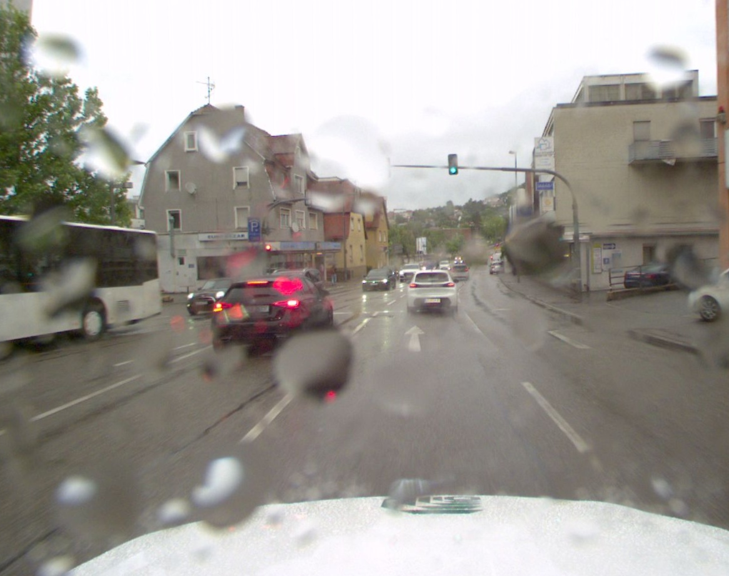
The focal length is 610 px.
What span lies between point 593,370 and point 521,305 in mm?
14343

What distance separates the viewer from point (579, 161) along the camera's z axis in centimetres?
3462

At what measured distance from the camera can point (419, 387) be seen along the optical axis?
301 inches

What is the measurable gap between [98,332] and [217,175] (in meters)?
30.9

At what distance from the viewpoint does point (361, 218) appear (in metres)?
70.5

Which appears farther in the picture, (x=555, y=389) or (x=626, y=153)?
(x=626, y=153)

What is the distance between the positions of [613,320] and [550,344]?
15.2ft

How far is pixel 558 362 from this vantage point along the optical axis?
918 centimetres

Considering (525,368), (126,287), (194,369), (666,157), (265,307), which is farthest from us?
(666,157)

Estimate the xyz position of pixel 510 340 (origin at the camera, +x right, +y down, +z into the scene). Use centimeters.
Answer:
(293, 103, 1176)

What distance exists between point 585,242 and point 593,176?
851 cm

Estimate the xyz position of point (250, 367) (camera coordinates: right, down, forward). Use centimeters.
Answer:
(-185, 130, 1047)

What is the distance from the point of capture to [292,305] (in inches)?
429

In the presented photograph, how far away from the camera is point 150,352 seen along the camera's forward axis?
12530 millimetres

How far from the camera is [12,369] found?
36.6ft

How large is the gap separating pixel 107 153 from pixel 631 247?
957 inches

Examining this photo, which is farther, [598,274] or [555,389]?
[598,274]

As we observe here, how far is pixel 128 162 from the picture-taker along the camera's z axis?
79.8 feet

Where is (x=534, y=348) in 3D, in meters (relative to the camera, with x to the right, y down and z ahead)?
(3.12, 1.08, 10.72)

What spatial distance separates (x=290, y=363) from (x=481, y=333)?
5012 mm

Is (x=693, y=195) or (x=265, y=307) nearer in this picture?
(x=265, y=307)

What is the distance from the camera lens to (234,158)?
44.6 m

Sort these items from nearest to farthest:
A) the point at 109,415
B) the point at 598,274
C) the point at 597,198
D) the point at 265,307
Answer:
the point at 109,415
the point at 265,307
the point at 598,274
the point at 597,198
